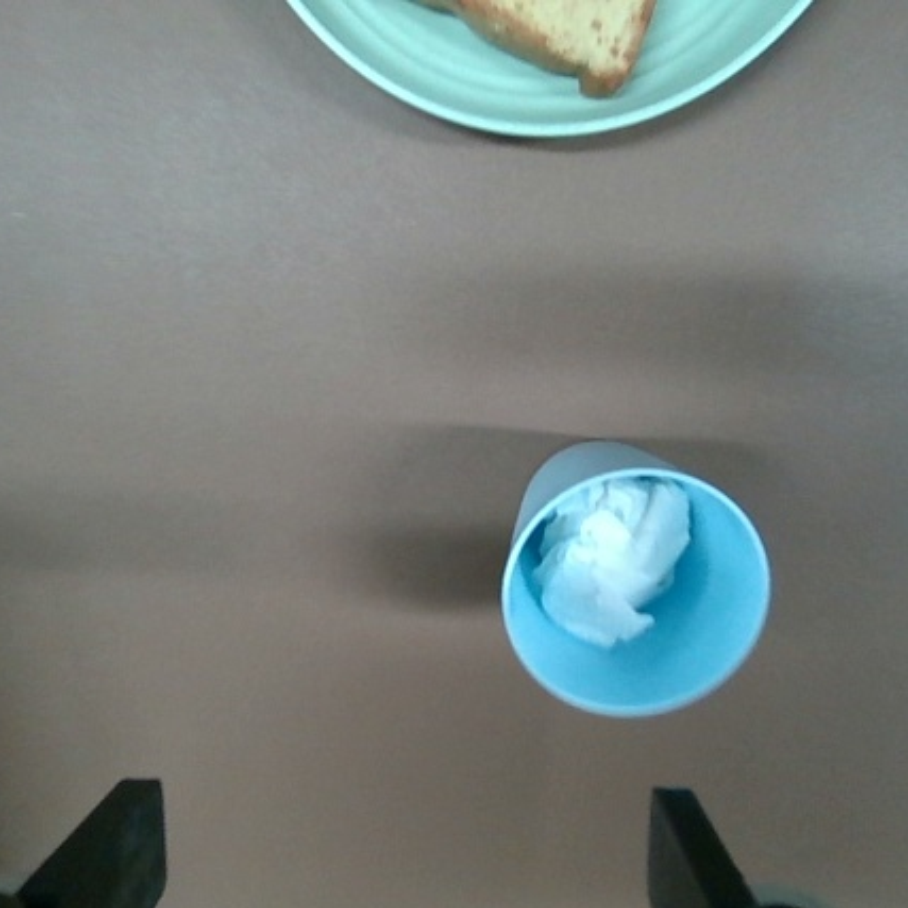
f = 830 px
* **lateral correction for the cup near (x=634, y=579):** Right
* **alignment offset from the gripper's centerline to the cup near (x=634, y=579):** Right: 2.7 inches / up: 1.3 inches
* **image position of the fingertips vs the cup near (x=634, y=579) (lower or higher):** Lower
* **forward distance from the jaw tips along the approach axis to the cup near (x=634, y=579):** 4.6 inches
